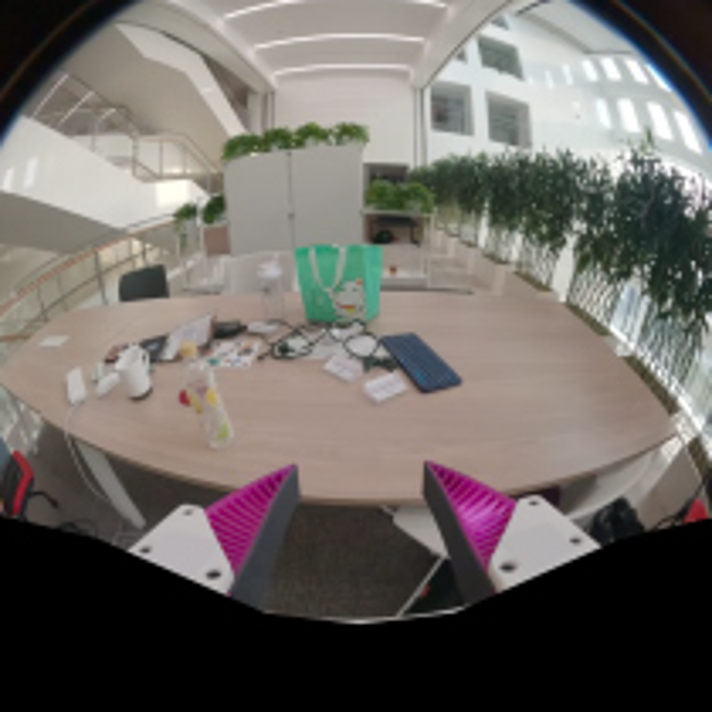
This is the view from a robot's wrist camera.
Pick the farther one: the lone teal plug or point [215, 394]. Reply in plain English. I can't tell, because I don't see any lone teal plug.
What distance is point [357, 286] from the camera at? Reply in plain English. The photo places point [357, 286] at a depth of 921 mm.
Find a white cabinet and give the pixel. [293, 205]
How far away does the green tote bag sit from the point where this was shot? Reply in plain English. Seen from the camera, the green tote bag lies at a depth of 921 mm.
